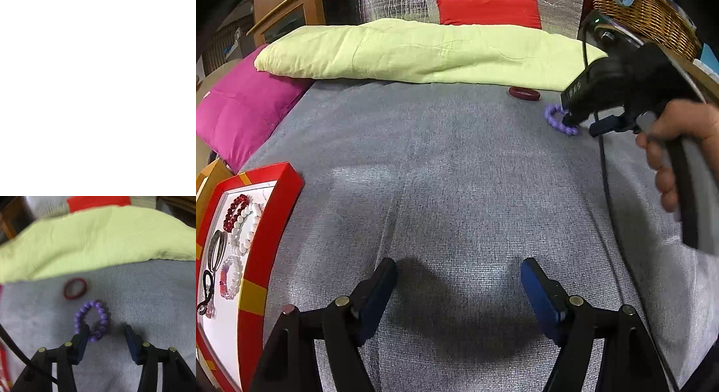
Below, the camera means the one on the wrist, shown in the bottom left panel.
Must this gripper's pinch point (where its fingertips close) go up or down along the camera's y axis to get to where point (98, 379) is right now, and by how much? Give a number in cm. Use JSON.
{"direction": "down", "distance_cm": 7.3}

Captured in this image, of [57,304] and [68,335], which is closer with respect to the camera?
[68,335]

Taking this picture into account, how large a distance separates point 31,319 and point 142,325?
0.735 feet

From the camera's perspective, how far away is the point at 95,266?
0.611 feet

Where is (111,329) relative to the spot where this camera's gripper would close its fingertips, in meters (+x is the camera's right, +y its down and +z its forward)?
(0.007, 0.003, 0.001)

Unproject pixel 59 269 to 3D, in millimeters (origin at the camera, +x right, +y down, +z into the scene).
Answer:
(-91, -59, 199)

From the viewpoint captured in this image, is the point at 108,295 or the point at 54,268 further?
the point at 54,268

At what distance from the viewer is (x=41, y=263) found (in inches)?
7.39

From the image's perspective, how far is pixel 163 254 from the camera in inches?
6.01

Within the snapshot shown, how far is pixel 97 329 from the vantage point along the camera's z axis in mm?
128

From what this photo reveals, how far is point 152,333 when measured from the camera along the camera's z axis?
0.357 feet

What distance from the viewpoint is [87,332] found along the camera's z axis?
11.0 cm

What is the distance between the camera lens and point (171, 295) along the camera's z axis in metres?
0.13

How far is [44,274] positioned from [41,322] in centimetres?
12.4

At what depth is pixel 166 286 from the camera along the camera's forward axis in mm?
140

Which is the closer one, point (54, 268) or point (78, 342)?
point (78, 342)

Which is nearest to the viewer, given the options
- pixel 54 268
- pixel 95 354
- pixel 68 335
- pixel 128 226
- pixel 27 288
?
pixel 95 354

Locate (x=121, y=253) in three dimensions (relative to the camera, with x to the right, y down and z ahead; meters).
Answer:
(0.045, -0.082, 0.169)

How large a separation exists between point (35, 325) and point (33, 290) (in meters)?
0.10

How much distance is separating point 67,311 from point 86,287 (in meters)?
0.05

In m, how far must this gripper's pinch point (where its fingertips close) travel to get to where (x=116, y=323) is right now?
0.01

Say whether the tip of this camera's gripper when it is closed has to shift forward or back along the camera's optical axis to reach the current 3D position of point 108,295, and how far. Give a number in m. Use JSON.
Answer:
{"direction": "forward", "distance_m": 0.029}

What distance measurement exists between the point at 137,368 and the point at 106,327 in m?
0.08

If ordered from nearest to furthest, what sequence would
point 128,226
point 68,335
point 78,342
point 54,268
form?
point 78,342
point 68,335
point 128,226
point 54,268

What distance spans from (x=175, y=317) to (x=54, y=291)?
23.5 centimetres

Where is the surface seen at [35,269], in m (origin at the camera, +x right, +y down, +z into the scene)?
(-0.162, -0.067, 0.195)

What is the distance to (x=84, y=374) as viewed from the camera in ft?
0.32
